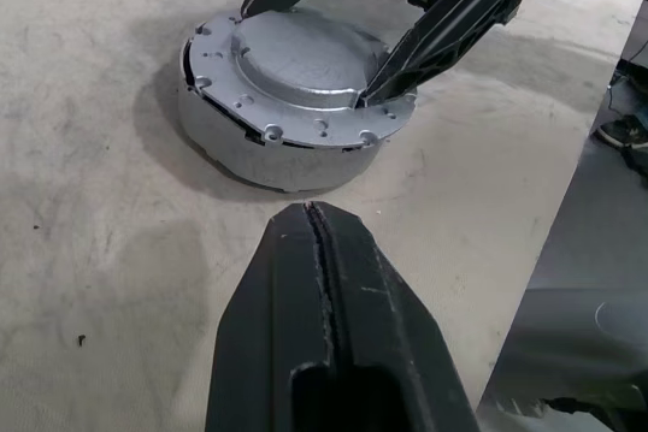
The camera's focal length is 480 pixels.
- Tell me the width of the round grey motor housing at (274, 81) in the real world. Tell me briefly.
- The width across the round grey motor housing at (274, 81) works out to 9.4 centimeters.
